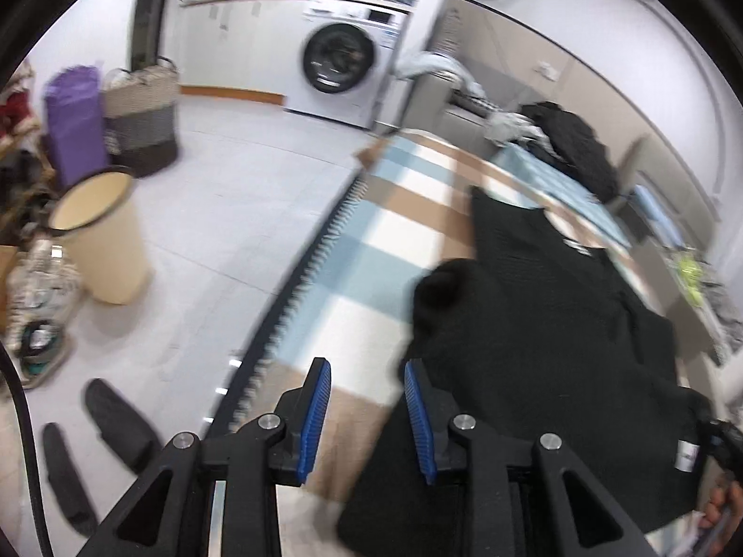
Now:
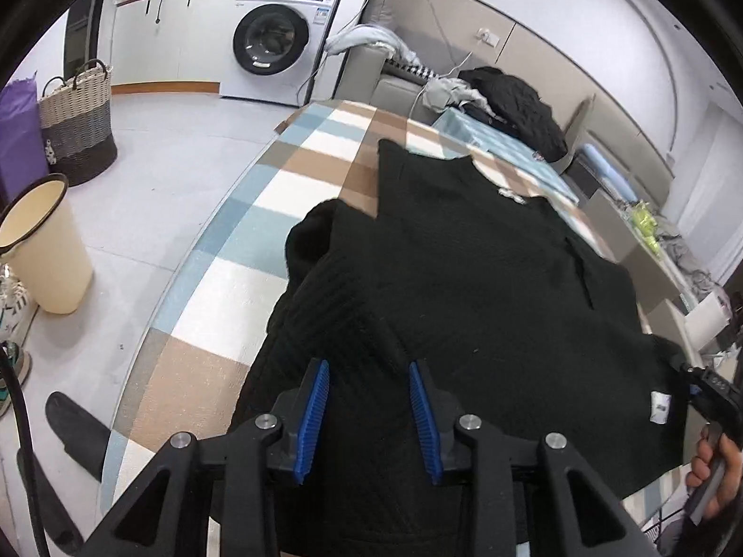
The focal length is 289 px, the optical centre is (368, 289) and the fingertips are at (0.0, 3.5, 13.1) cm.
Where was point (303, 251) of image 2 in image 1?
[427, 300]
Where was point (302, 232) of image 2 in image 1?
[432, 284]
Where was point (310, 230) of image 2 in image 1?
[441, 284]
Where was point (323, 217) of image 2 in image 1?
[454, 274]
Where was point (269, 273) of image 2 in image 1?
[389, 315]
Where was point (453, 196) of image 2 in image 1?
[532, 247]
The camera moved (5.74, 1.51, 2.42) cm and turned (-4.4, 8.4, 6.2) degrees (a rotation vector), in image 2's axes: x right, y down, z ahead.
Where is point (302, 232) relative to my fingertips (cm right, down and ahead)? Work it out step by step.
In image 1: (432, 284)
Lens distortion: small
Without the rotation = (432, 284) rotated by (4.4, -8.4, -6.2) degrees = (387, 258)
Parallax in x = 387 − 302 = 85 px
Pixels from centre = 387 − 368 = 19 px
Depth = (focal length × move right − pixels from centre × move ahead) ÷ parallax = (289 × 5.74 − 19 × 2.42) ÷ 85 = (1658.86 − 45.98) ÷ 85 = 1612.88 ÷ 85 = 19.0 cm
Right of the camera ≈ -4.5 cm
Down from the camera ≈ -3.8 cm
Offset = (right, down, depth) − fingertips = (-4.5, -3.8, 19.0) − (0.0, 3.5, 13.1) = (-4.5, -7.3, 5.9) cm
Between the fingers? no
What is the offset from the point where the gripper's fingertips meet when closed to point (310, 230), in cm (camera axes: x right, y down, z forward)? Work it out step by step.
In image 1: (441, 284)
Lens distortion: small
Without the rotation = (441, 284) rotated by (4.4, -8.4, -6.2) degrees = (395, 257)
Parallax in x = 395 − 310 = 85 px
Pixels from centre = 395 − 368 = 27 px
Depth = (focal length × move right − pixels from centre × move ahead) ÷ parallax = (289 × 5.74 − 27 × 2.42) ÷ 85 = (1658.86 − 65.34) ÷ 85 = 1593.52 ÷ 85 = 18.7 cm
Right of the camera ≈ -3.9 cm
Down from the camera ≈ -3.9 cm
Offset = (right, down, depth) − fingertips = (-3.9, -3.9, 18.7) − (0.0, 3.5, 13.1) = (-3.9, -7.4, 5.6) cm
Between the fingers? no
